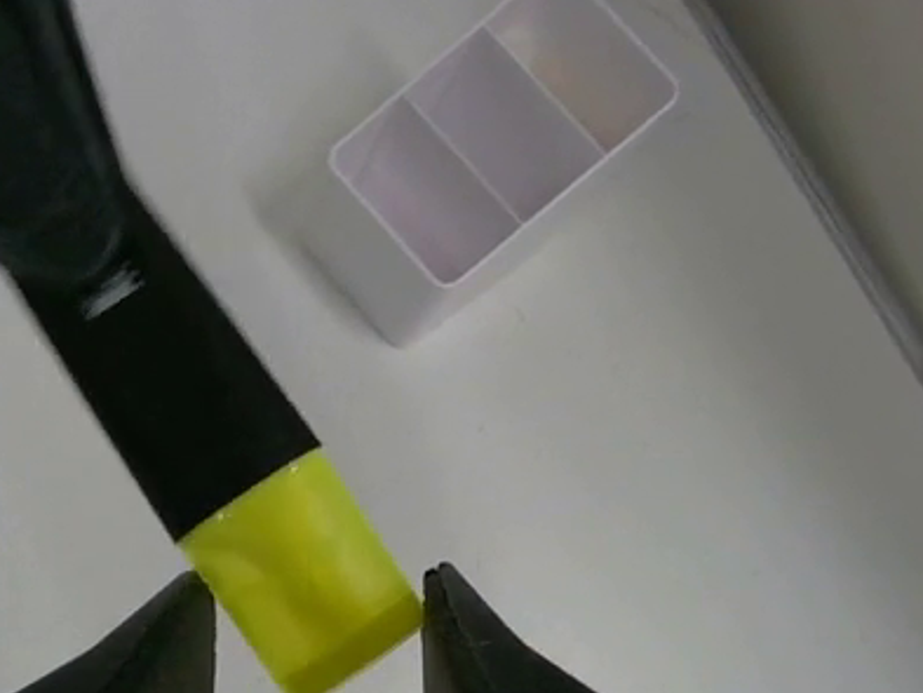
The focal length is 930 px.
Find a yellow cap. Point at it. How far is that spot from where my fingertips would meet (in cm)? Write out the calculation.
Where the fingertips would meet: pixel (317, 585), depth ≈ 14.9 cm
Yellow cap: pixel (290, 557), depth ≈ 13.9 cm
Ahead = object depth - fingertip depth = 13.9 - 14.9 = -1.0 cm
Right of the fingertips ≈ -0.4 cm
Down from the fingertips ≈ -0.5 cm
Straight-line distance = √(ahead² + right² + down²) = √((-1.0)² + (-0.4)² + (-0.5)²) = 1.2 cm
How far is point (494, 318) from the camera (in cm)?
54.8
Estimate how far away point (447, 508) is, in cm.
49.7
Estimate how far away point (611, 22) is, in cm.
46.8
